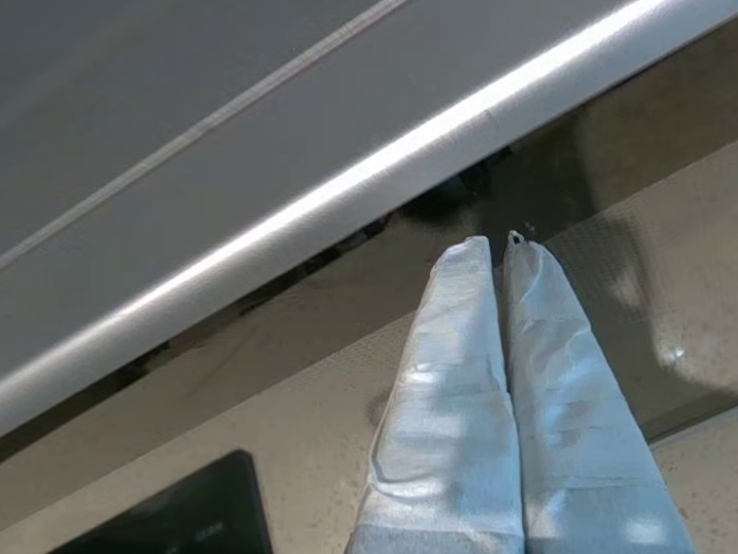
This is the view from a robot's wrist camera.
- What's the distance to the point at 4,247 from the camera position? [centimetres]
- 13.9 centimetres
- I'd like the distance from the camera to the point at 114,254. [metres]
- 0.122 metres
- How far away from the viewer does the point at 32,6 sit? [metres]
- 0.173 metres
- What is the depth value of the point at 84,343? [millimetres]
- 122 millimetres
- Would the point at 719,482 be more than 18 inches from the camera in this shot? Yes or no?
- No
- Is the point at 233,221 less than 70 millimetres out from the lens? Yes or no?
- No
